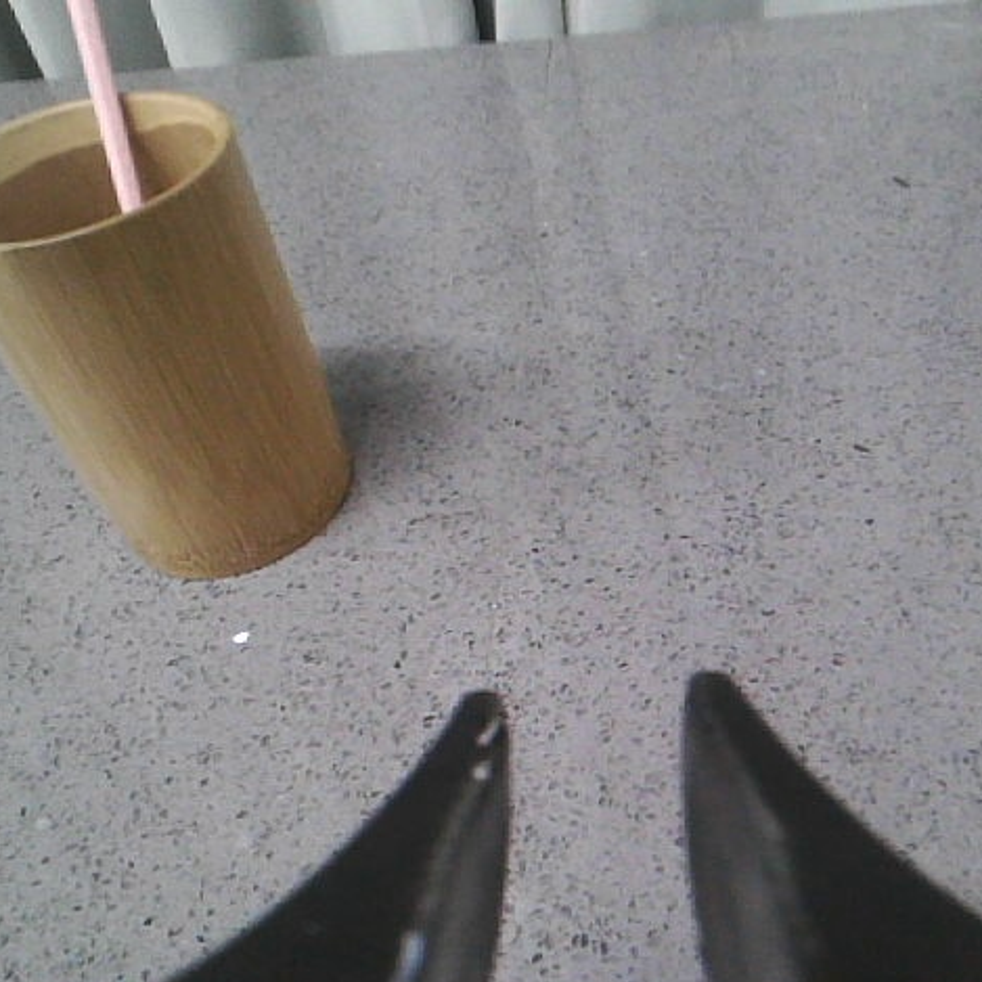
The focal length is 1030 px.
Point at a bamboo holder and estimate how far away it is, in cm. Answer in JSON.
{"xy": [145, 325], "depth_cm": 26.4}
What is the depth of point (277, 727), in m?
0.295
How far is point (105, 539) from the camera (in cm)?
35.3
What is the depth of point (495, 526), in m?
0.341
